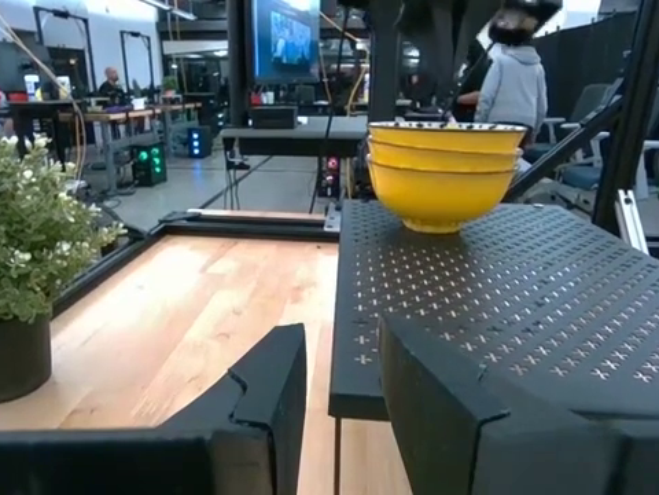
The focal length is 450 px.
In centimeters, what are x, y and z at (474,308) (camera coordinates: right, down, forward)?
(7.8, 3.3, 24.6)

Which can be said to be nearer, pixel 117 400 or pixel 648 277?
pixel 648 277

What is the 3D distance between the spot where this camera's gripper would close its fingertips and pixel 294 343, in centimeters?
2.5

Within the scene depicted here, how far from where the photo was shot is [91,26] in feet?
11.845

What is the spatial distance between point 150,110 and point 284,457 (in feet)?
13.435

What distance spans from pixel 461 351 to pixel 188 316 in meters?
0.386

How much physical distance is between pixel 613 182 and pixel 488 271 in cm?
55.1

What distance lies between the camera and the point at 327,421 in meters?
0.361

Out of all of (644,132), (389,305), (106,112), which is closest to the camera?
(389,305)

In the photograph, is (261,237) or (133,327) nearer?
(133,327)

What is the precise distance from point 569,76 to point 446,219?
12.703ft

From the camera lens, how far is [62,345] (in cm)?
44.4

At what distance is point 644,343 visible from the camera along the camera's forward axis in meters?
0.218

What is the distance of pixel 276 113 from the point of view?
1.191 meters

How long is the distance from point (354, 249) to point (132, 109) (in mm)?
3816

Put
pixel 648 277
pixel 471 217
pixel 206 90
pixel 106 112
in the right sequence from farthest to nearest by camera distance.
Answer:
pixel 206 90 > pixel 106 112 > pixel 471 217 > pixel 648 277

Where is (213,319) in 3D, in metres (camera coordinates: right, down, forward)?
(-0.136, 0.084, 0.511)

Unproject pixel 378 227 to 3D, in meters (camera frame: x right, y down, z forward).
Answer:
(0.041, -0.017, 0.384)

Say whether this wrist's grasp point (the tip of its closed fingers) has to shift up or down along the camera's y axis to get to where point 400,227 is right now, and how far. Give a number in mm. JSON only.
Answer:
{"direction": "up", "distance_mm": 37}

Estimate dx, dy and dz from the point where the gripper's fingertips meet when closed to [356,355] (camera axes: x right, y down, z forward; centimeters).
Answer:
(1.0, 2.8, 8.9)

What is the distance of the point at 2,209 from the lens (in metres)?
0.286

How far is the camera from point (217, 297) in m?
0.567

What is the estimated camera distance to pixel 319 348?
18.20 inches

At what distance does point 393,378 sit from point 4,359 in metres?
0.376

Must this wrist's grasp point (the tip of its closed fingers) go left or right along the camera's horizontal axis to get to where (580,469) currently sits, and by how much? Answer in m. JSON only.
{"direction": "right", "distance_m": 0.020}

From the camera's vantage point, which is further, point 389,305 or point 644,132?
point 644,132

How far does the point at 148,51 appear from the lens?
3.947 m
